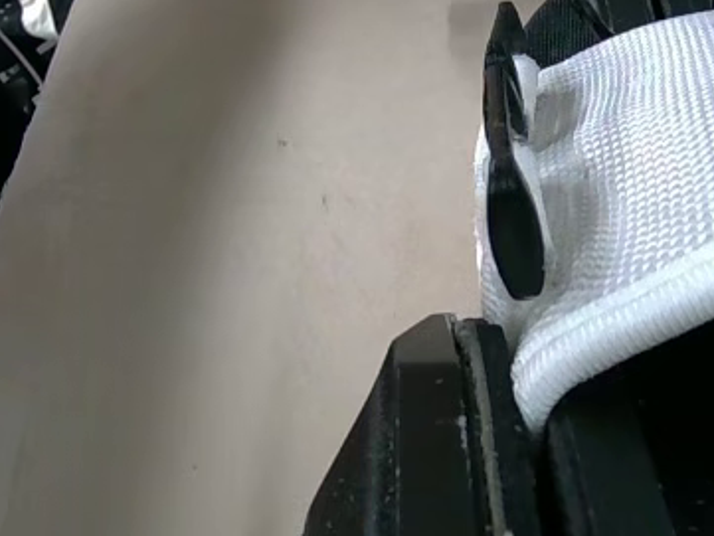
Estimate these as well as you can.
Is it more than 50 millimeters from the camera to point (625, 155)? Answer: yes
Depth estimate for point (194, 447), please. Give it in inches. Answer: about 6.2 inches
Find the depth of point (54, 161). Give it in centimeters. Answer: about 22.2 centimeters
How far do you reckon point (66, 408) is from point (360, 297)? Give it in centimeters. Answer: about 6.8 centimeters
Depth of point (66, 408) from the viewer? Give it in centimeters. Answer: about 17.2 centimeters
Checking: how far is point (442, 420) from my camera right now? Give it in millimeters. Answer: about 64 millimeters
